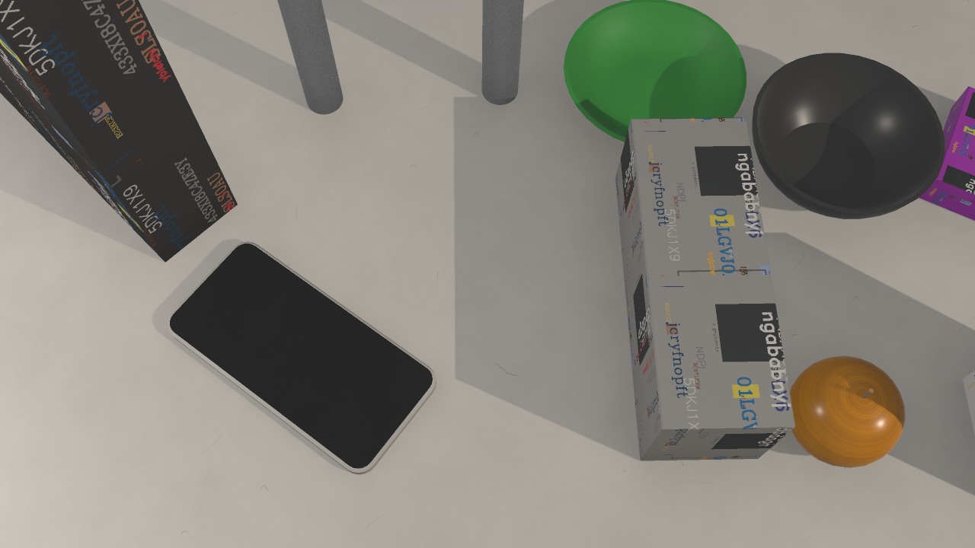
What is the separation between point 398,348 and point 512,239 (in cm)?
10.5

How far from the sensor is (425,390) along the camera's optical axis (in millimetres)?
550

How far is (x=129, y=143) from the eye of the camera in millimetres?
491

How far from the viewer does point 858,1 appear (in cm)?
68.5

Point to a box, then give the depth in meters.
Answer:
[699, 293], 0.508 meters

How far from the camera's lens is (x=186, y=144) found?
1.729ft

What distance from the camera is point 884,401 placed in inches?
19.69

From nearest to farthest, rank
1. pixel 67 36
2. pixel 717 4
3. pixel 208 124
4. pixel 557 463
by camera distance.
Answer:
pixel 67 36
pixel 557 463
pixel 208 124
pixel 717 4

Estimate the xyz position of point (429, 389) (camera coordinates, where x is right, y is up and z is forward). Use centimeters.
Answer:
(-3.4, -6.8, 55.0)

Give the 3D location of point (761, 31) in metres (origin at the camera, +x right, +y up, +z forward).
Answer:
(0.198, 0.175, 0.673)

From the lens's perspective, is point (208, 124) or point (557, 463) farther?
point (208, 124)

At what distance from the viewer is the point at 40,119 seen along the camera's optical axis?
54.0 centimetres

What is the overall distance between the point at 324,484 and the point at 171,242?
0.594 feet

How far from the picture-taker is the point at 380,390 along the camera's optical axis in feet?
1.803

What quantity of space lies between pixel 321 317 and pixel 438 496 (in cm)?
13.0

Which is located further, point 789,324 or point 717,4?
point 717,4

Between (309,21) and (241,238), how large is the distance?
5.72 inches

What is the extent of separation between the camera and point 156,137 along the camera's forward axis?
1.654 ft
